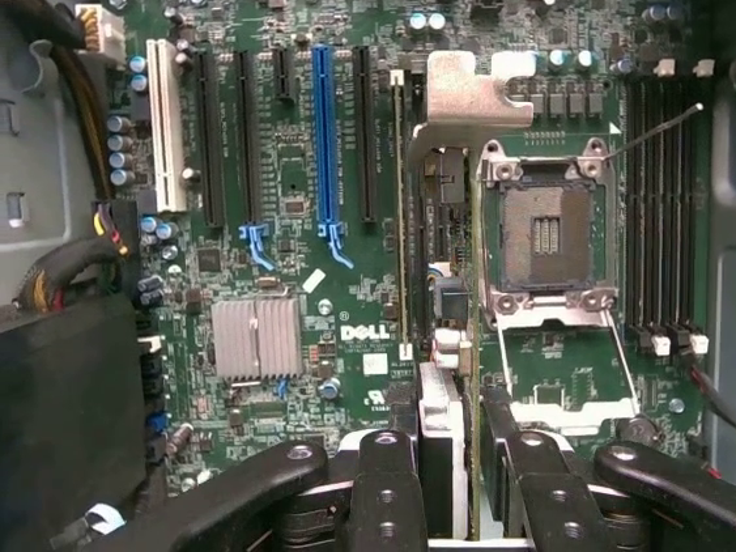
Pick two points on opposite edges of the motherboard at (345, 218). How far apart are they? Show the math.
True span ~ 30.2 cm
Edges: (143, 235), (706, 190)
Span in the image = sqrt((706 - 143)**2 + (235 - 190)**2) = 565 px
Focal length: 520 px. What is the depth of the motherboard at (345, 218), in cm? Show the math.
Depth = focal length * true span / span in the image = 520 * 30.2 / 565 = 27.8 cm
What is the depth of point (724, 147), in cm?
27.2
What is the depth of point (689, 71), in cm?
25.8
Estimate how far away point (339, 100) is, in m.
0.270
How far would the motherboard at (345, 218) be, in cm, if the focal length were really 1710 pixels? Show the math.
Depth = focal length * true span / span in the image = 1710 * 30.2 / 565 = 91.4 cm
